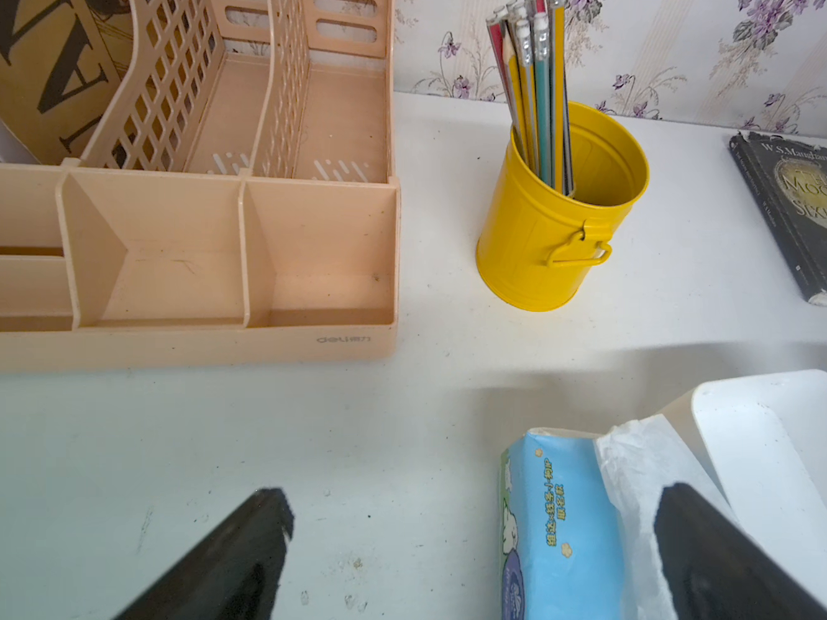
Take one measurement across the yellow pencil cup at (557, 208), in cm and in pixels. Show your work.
Physical size ≈ 8.0 cm
Endpoints: (498, 179), (612, 236)
Size in the image = √((612 - 498)² + (236 - 179)²) = 127 px
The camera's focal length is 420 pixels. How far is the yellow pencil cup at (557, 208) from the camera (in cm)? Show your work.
Distance from the camera = focal length · physical size / size in the image = 420 · 8.0 / 127 = 26.5 cm
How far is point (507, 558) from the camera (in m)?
0.213
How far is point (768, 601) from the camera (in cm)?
6.1
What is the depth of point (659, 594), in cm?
16.7
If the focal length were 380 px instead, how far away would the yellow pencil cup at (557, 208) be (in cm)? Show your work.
Distance from the camera = focal length · physical size / size in the image = 380 · 8.0 / 127 = 23.9 cm
